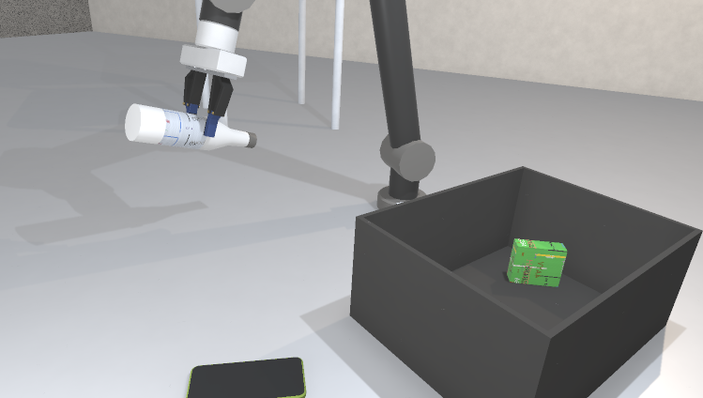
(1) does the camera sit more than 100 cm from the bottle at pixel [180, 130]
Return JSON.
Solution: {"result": false}
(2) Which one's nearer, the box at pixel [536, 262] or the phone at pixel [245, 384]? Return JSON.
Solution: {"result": "phone"}
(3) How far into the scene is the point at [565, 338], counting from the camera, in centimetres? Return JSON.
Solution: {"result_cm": 47.4}
